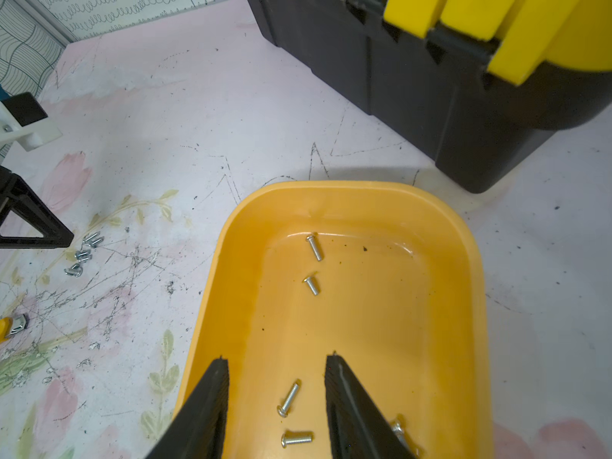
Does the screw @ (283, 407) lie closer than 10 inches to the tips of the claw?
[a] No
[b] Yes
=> [b]
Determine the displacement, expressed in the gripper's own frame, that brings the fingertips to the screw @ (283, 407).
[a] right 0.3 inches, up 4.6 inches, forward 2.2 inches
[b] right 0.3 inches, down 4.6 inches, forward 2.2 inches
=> [b]
